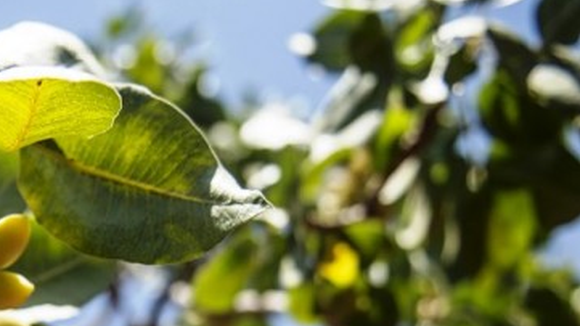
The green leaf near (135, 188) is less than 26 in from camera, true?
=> Yes.
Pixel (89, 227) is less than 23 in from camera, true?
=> Yes.
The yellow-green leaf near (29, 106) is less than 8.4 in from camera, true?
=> No.
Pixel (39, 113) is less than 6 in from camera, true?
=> No.
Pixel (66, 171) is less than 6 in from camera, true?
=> No.
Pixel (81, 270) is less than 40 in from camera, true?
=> Yes.
